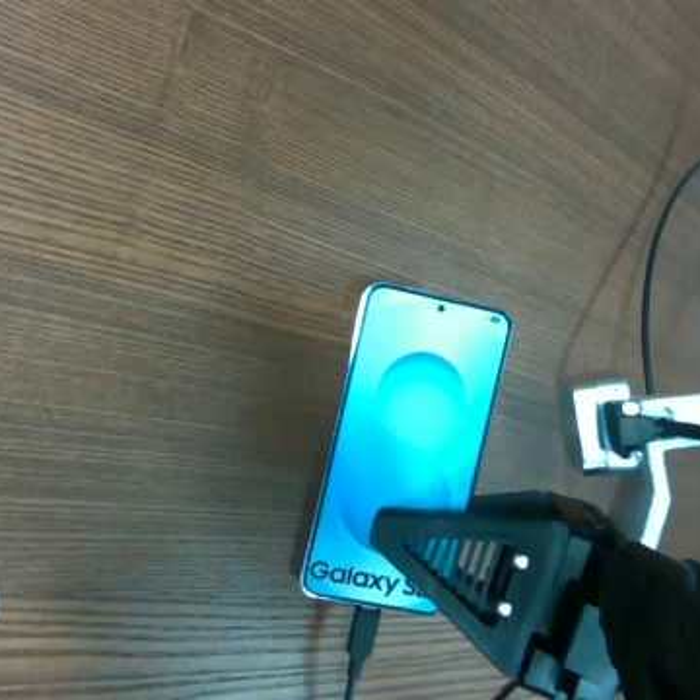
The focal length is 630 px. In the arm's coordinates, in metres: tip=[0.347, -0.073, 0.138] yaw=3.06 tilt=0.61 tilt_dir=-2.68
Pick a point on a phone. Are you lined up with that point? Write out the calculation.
Phone: pixel (430, 341)
Where the gripper would land if lowered straight down: (78, 385)
Error right in the picture ≈ 0.159 m
Error up in the picture ≈ 0.008 m
Picture right, in the arm's axes = (cos(yaw), sin(yaw)) = (cos(3.06), sin(3.06)) = (-0.997, 0.082)
Picture up, in the arm's axes = (-sin(yaw), cos(yaw)) = (-0.082, -0.997)
Move = error right · picture right + error up · picture up = 0.159 · (-0.997, 0.082) + 0.008 · (-0.082, -0.997) = (-0.159, 0.005) m
New position = tip + move = (0.347, -0.073) + (-0.159, 0.005) = (0.188, -0.068) m
Length of the move = √((-0.159)² + 0.005²) = 0.159 m
Lined up (within 0.02 m)? 0.159 ≥ 0.02, so no
